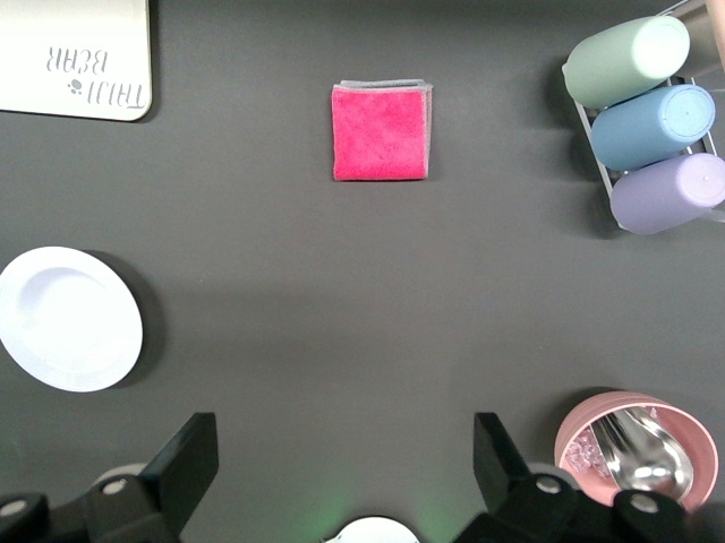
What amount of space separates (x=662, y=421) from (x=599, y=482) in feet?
0.386

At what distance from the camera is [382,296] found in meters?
0.617

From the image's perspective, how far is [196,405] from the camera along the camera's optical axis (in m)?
0.679

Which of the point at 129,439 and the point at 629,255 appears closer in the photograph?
the point at 629,255

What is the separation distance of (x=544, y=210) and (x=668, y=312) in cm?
22.7

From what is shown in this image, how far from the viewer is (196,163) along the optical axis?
592 millimetres

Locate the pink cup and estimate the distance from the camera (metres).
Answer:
(573, 442), 0.594 metres

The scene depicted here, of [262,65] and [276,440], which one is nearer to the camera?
[262,65]

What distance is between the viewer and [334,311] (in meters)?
0.627

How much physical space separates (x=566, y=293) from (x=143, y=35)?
0.652 m

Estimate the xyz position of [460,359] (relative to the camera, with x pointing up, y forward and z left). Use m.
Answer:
(-0.124, 0.630, -0.135)

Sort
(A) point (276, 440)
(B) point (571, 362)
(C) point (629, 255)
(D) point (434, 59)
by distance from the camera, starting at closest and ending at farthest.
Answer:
(D) point (434, 59), (C) point (629, 255), (B) point (571, 362), (A) point (276, 440)

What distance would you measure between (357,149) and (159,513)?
511 mm

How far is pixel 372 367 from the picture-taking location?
642 millimetres

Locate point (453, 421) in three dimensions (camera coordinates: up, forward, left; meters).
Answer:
(-0.222, 0.653, -0.130)

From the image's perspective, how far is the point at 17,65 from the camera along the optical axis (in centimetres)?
57.4

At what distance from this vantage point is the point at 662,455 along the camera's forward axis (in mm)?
556

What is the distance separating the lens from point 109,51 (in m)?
0.562
